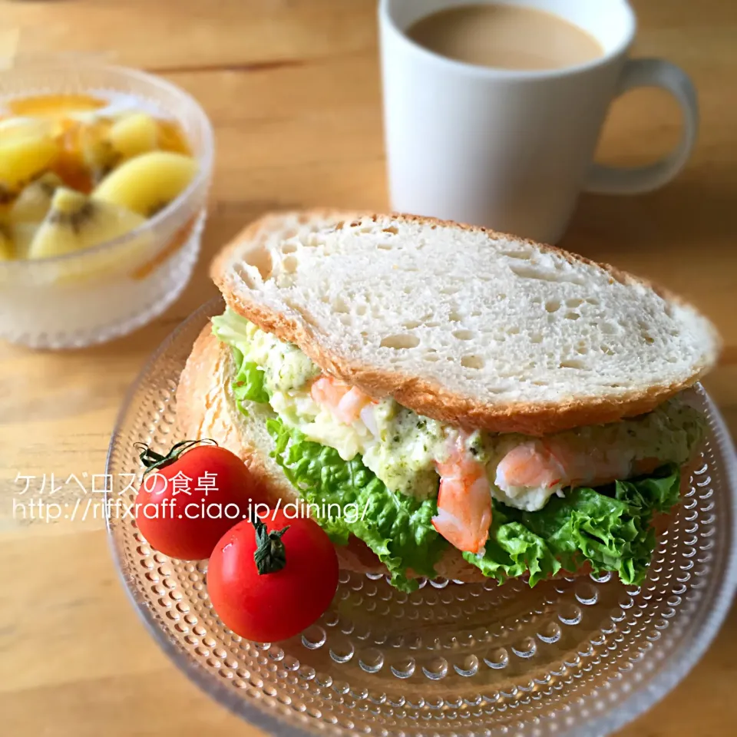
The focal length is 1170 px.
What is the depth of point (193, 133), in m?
0.398
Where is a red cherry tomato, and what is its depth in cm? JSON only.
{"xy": [276, 587], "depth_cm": 28.3}
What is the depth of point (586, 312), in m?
0.311
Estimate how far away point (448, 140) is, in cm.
35.9
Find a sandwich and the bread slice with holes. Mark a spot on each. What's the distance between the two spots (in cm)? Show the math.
Sandwich: at (449, 395), depth ≈ 28.9 cm
Bread slice with holes: at (464, 318), depth ≈ 31.0 cm
Offset in the image plane ≈ 2.1 cm
Depth offset = 31.0 - 28.9 = 2.1 cm
Distance = √(offset in the image plane² + depth offset²) = √(2.1² + 2.1²) = 3.0 cm
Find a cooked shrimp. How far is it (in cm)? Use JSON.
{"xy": [565, 466], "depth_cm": 29.1}
